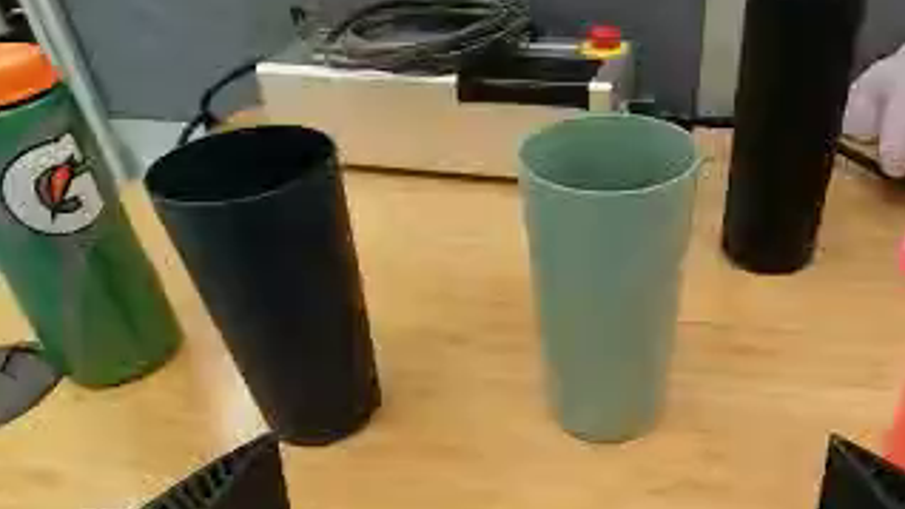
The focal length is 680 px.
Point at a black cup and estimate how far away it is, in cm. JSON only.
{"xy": [249, 200], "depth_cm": 28.5}
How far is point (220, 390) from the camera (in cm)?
41.9
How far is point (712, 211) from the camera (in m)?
0.58
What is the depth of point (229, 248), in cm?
29.4
